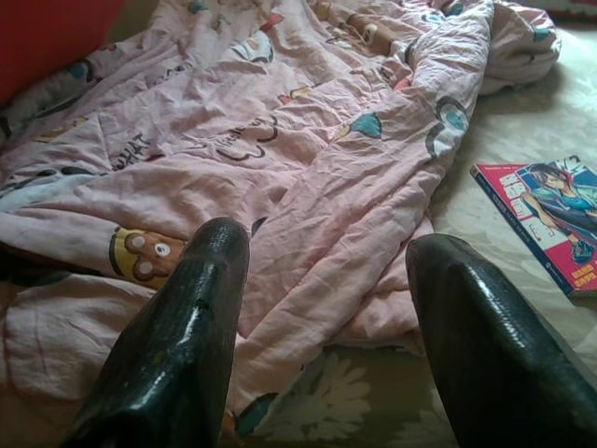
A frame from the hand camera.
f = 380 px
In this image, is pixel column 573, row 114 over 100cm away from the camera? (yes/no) no
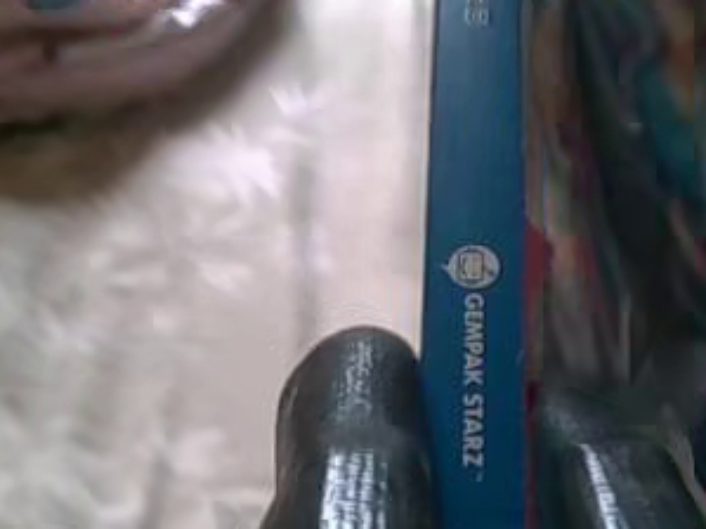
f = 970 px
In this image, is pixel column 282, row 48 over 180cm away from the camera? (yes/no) no
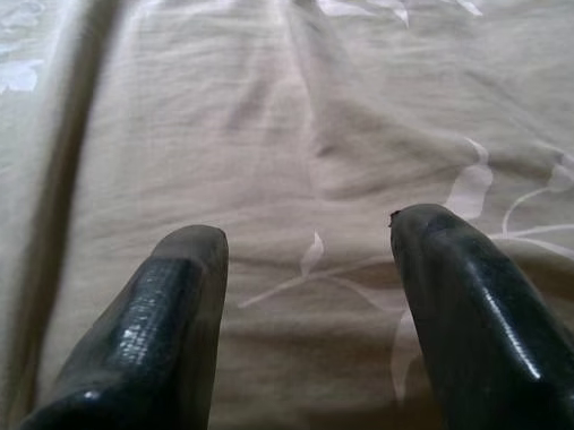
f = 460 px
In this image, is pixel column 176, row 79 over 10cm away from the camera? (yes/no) yes
